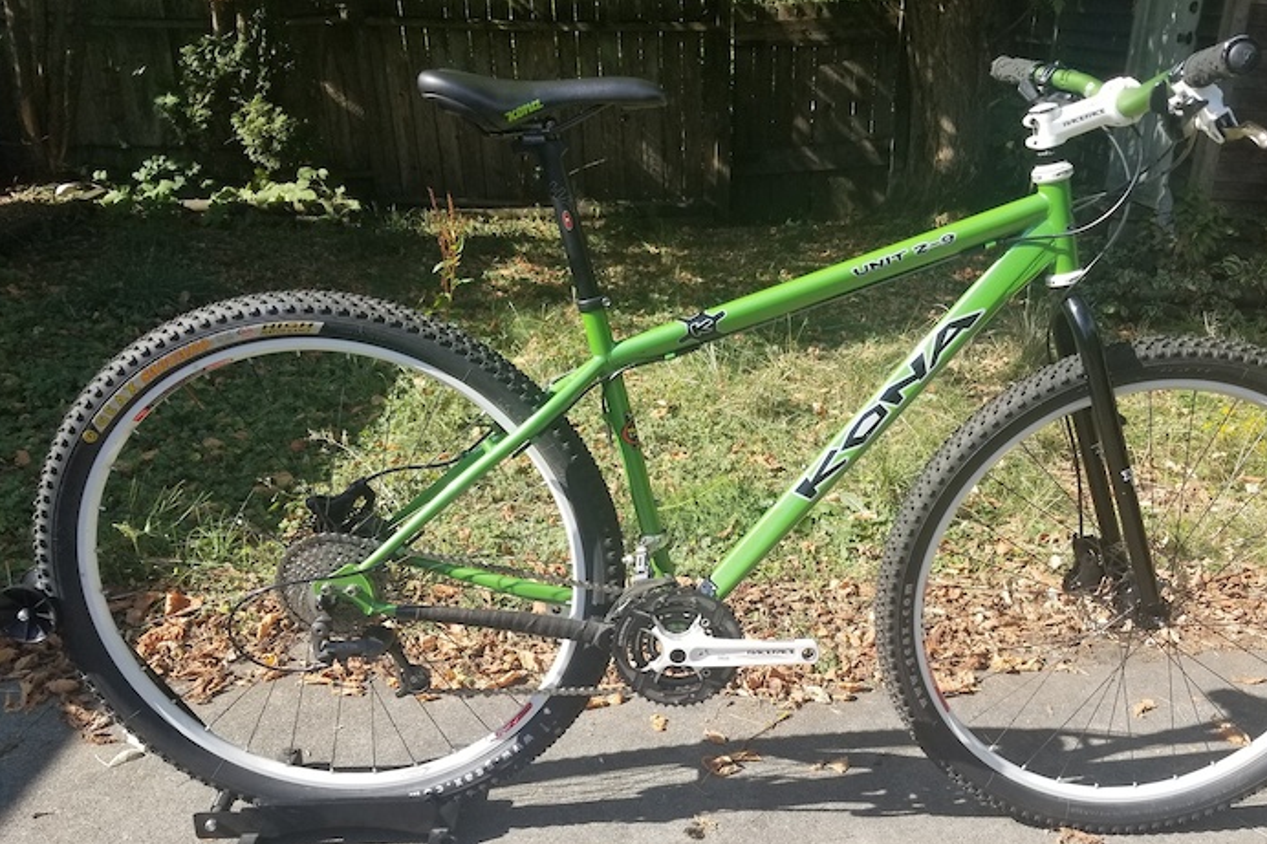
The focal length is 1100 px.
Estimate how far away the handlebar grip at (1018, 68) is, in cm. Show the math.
Edges: (990, 66), (1034, 74)
True span: about 6.2 cm
Span in the image = sqrt((1034 - 990)^2 + (74 - 66)^2) = 45 px
Depth = focal length * true span / span in the image = 1100 * 6.2 / 45 = 151.6 cm
